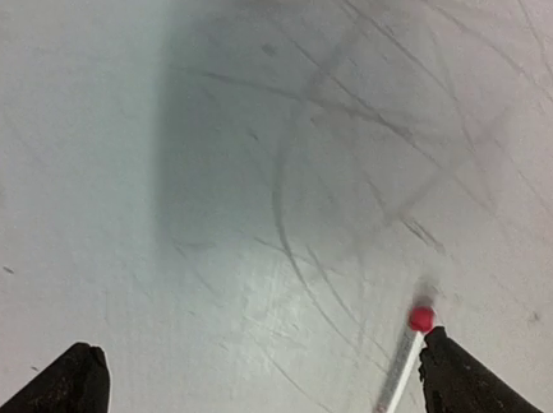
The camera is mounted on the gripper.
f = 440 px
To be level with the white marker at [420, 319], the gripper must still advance 6 centimeters.
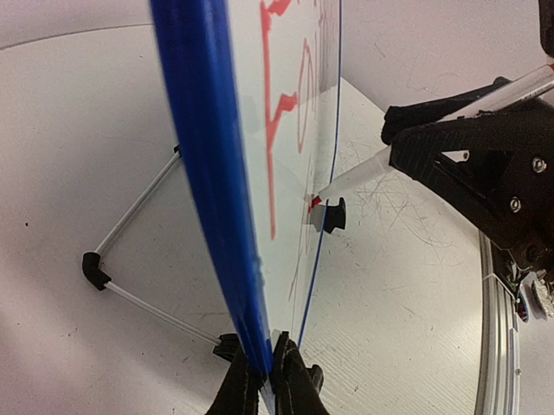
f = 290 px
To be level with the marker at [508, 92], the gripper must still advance 4 centimeters.
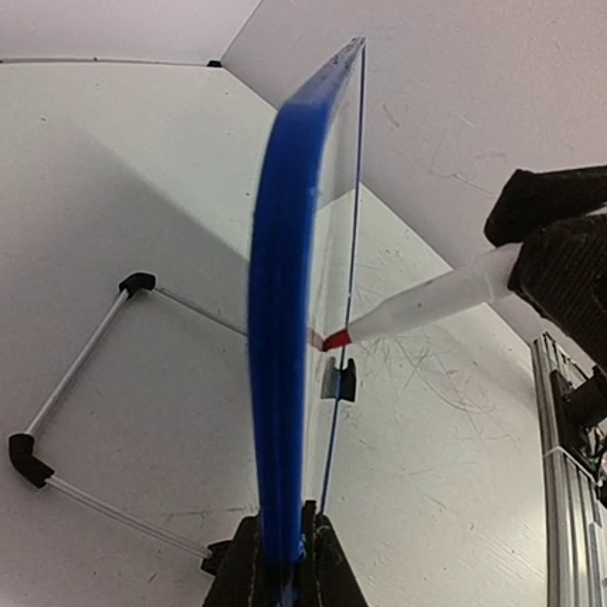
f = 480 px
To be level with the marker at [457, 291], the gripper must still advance 2 centimeters.
